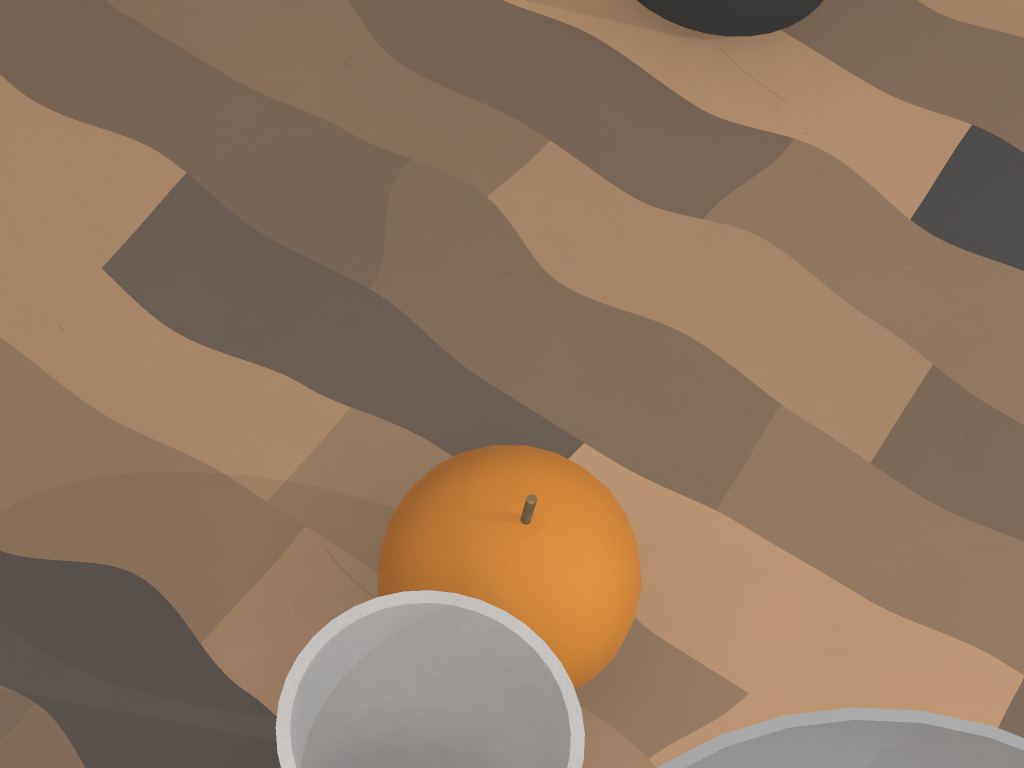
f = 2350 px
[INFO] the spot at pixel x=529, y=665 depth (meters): 0.510
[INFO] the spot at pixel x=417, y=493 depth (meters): 0.557
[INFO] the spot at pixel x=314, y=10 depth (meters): 0.687
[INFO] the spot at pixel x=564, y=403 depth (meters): 0.629
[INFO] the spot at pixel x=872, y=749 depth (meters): 0.535
